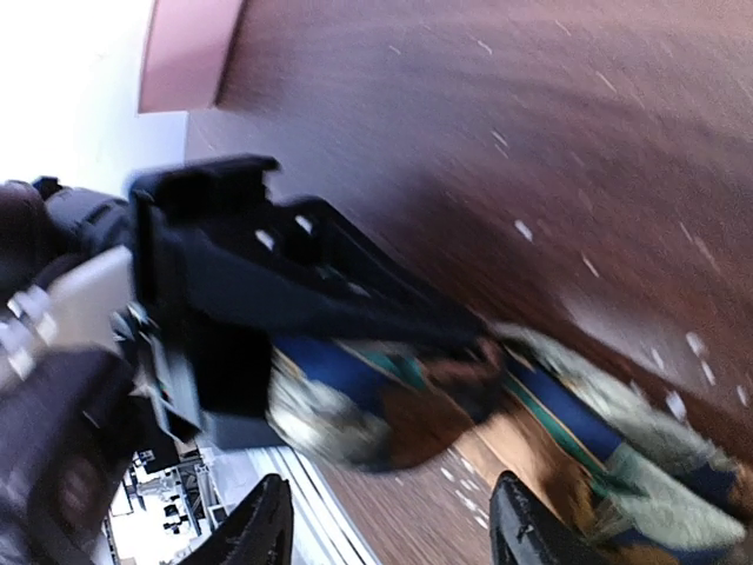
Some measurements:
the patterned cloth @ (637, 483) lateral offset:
Right 6 cm.
